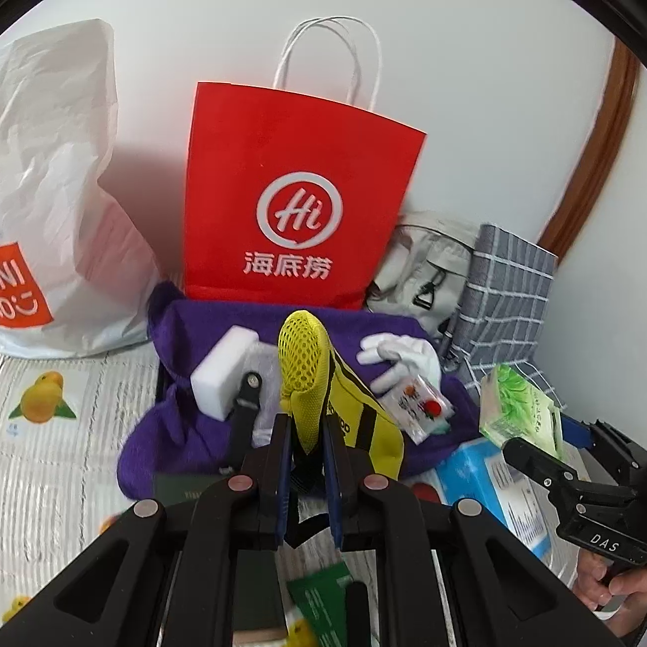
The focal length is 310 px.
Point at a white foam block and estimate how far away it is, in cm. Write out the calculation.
Pixel: (217, 376)
Edges: (201, 361), (241, 377)
Apparent span = √((241 - 201)² + (377 - 361)²) = 43 px
Physical span ≈ 3.8 cm
Distance = focal length · physical span / apparent span = 310 · 3.8 / 43 = 27.4 cm
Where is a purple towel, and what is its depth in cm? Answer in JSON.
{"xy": [173, 439], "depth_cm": 23.8}
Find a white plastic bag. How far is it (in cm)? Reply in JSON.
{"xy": [59, 274], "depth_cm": 17.7}
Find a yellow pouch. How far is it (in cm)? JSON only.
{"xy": [316, 378], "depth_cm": 11.3}
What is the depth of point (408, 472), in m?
0.269
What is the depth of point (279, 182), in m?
0.255
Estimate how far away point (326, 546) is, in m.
0.223
